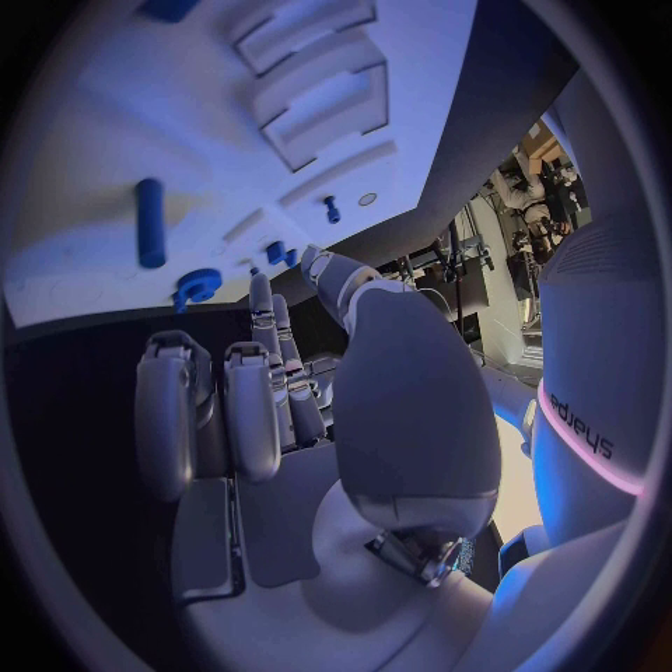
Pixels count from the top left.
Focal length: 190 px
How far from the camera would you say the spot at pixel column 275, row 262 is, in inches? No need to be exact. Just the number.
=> 8
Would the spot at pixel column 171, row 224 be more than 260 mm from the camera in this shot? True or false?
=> false
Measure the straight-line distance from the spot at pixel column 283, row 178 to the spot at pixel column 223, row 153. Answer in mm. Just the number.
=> 54
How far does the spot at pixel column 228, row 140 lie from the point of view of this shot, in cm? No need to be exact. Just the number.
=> 8
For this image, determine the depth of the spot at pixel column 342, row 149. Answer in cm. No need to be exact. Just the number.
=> 12
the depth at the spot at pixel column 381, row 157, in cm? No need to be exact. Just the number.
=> 13
